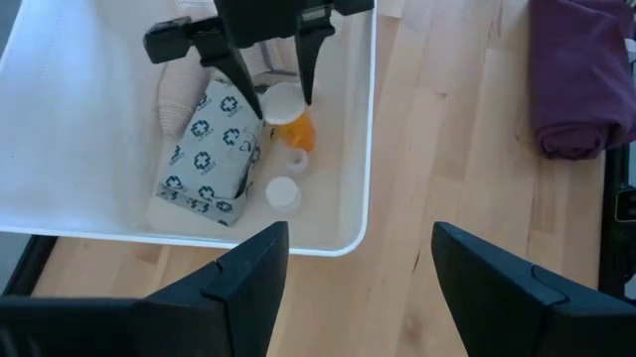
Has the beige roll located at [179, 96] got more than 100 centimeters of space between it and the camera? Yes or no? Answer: No
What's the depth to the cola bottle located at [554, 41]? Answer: Can't see any cola bottle
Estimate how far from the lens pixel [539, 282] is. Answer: 6.4 centimeters
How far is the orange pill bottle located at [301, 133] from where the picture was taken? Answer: 37.0 centimeters
